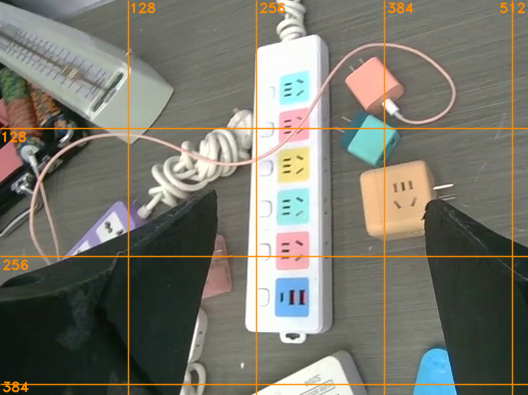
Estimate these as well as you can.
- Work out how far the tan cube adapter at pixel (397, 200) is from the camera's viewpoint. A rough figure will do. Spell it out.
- Thirty-five centimetres
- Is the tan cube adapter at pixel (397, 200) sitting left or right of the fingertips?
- Right
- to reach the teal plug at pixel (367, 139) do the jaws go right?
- Yep
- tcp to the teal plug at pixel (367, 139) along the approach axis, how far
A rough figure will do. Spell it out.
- Nineteen centimetres
